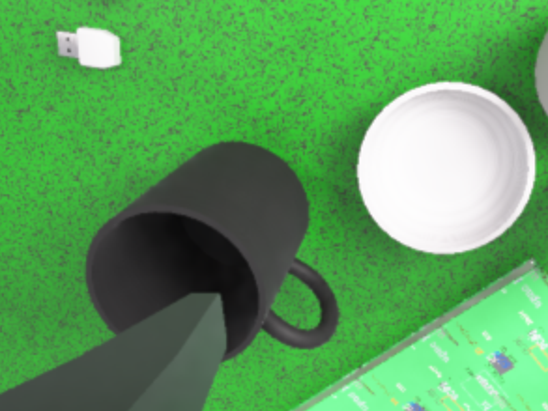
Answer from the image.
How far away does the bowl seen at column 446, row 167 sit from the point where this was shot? Roughly 12.7 inches.
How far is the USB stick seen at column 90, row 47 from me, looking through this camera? Roughly 13.5 inches.
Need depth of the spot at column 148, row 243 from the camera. Roughly 13.1 inches.
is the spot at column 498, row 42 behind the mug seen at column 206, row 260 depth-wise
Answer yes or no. No.
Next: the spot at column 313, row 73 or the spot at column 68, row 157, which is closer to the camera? The spot at column 313, row 73.
